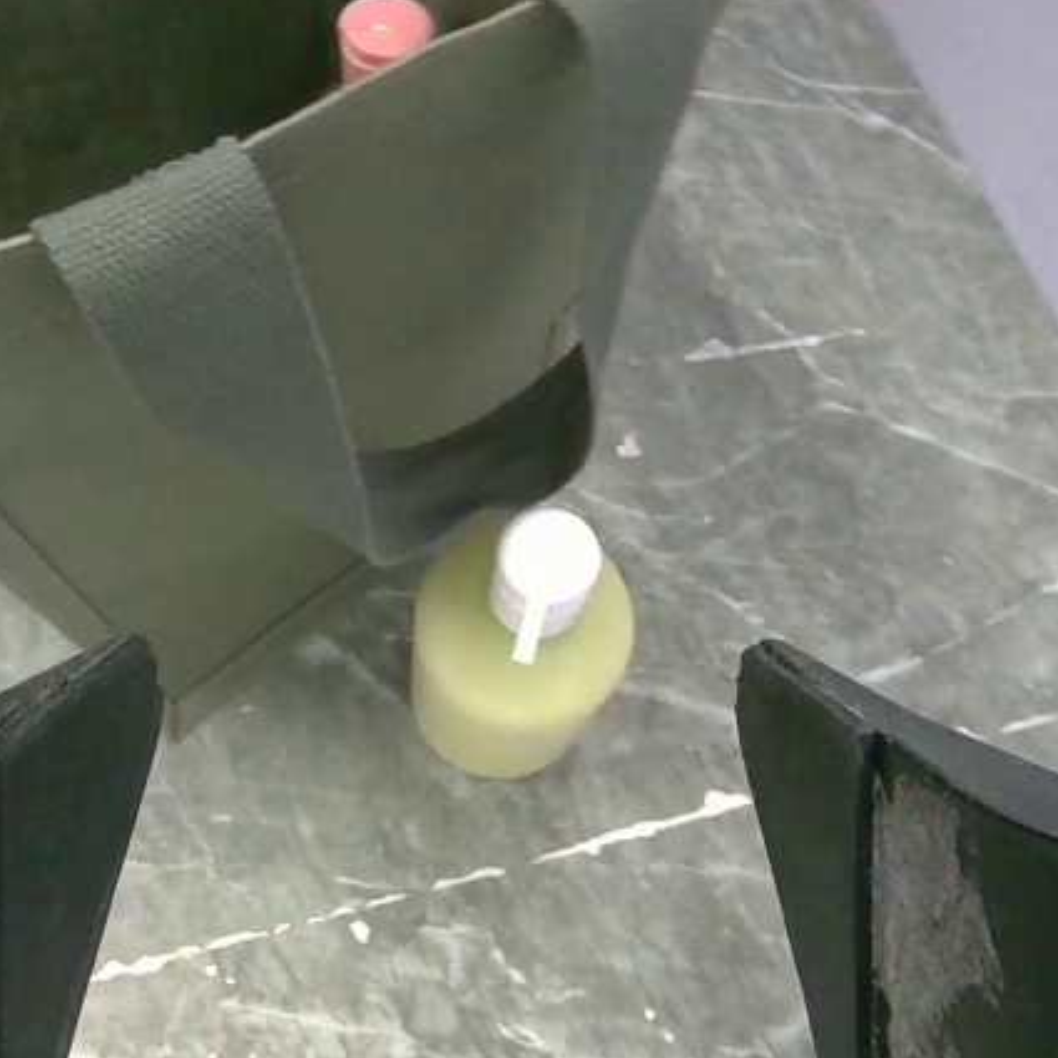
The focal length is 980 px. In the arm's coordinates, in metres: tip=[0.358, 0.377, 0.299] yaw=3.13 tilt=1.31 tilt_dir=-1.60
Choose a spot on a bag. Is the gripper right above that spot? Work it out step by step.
Bag: at (192, 327)
Where the gripper would land: (421, 861)
Offset right in the image ≈ -0.052 m
Offset up in the image ≈ 0.067 m
Image right, in the arm's axes = (cos(yaw), sin(yaw)) = (cos(3.13), sin(3.13)) = (-1.000, 0.012)
Image up, in the arm's axes = (-sin(yaw), cos(yaw)) = (-0.012, -1.000)
Move = offset right × image right + offset up × image up = -0.052 × (-1.000, 0.012) + 0.067 × (-0.012, -1.000) = (0.051, -0.068) m
New position = tip + move = (0.358, 0.377) + (0.051, -0.068) = (0.409, 0.309) m
Distance to move = √(0.051² + (-0.068)²) = 0.085 m
Lined up (within 0.02 m)? 0.085 ≥ 0.02, so no
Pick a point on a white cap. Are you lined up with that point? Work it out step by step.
White cap: at (551, 556)
Where the gripper would land: (421, 861)
Offset right in the image ≈ 0.032 m
Offset up in the image ≈ 0.068 m
Image right, in the arm's axes = (cos(yaw), sin(yaw)) = (cos(3.13), sin(3.13)) = (-1.000, 0.012)
Image up, in the arm's axes = (-sin(yaw), cos(yaw)) = (-0.012, -1.000)
Move = offset right × image right + offset up × image up = 0.032 × (-1.000, 0.012) + 0.068 × (-0.012, -1.000) = (-0.033, -0.068) m
New position = tip + move = (0.358, 0.377) + (-0.033, -0.068) = (0.325, 0.309) m
Distance to move = √((-0.033)² + (-0.068)²) = 0.076 m
Lined up (within 0.02 m)? 0.076 ≥ 0.02, so no
